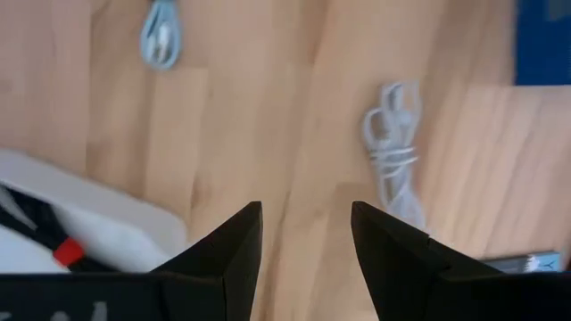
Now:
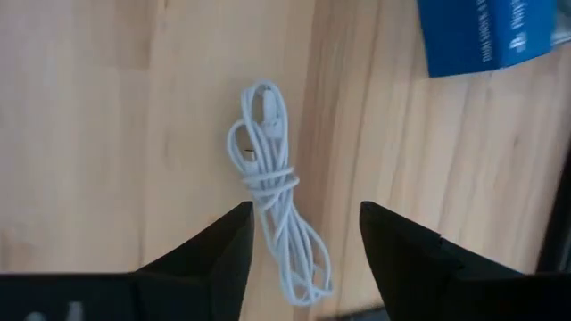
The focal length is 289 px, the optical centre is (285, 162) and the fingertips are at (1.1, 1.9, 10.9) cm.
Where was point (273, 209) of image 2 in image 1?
[394, 179]
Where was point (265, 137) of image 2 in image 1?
[397, 123]
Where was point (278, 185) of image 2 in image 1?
[402, 160]
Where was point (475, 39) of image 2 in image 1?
[564, 61]
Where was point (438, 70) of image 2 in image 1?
[524, 80]
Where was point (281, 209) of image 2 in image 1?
[402, 180]
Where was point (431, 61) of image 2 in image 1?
[520, 72]
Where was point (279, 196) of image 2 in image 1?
[402, 168]
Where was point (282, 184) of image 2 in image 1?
[405, 159]
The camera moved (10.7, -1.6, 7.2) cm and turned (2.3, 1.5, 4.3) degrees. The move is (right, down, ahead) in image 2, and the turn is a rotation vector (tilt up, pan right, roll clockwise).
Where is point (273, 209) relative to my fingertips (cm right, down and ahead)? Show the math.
In image 1: (394, 179)
Lens distortion: small
Without the rotation = (394, 179) rotated by (-2.3, -1.5, -4.3) degrees = (387, 183)
Shift in x = 387 - 273 = 114 px
Pixels from centre = 387 - 285 = 102 px
Depth = (focal length · move right - pixels from centre · move ahead) / shift = (289 · 10.7 - 102 · 7.2) / 114 = (3092.3 - 734.4) / 114 = 2357.9 / 114 = 20.7 cm
Right of the camera = (x - centre x) · depth / focal length = (273 - 285) · 20.7 / 289 = -0.9 cm
Down from the camera = (y - centre y) · depth / focal length = (209 - 162) · 20.7 / 289 = 3.4 cm
Offset = (right, down, depth) - fingertips = (-0.9, 3.4, 20.7) - (1.1, 1.9, 10.9) = (-2.0, 1.5, 9.8) cm
Would closing now pinch that exact spot? no
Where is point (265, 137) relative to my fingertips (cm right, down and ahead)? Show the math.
In image 1: (397, 123)
Lens distortion: small
Without the rotation = (397, 123) rotated by (-2.3, -1.5, -4.3) degrees = (385, 127)
Shift in x = 385 - 265 = 120 px
Pixels from centre = 385 - 285 = 100 px
Depth = (focal length · move right - pixels from centre · move ahead) / shift = (289 · 10.7 - 100 · 7.2) / 120 = (3092.3 - 720) / 120 = 2372.3 / 120 = 19.8 cm
Right of the camera = (x - centre x) · depth / focal length = (265 - 285) · 19.8 / 289 = -1.4 cm
Down from the camera = (y - centre y) · depth / focal length = (137 - 162) · 19.8 / 289 = -1.7 cm
Offset = (right, down, depth) - fingertips = (-1.4, -1.7, 19.8) - (1.1, 1.9, 10.9) = (-2.5, -3.6, 8.9) cm
Would closing now pinch that exact spot? no
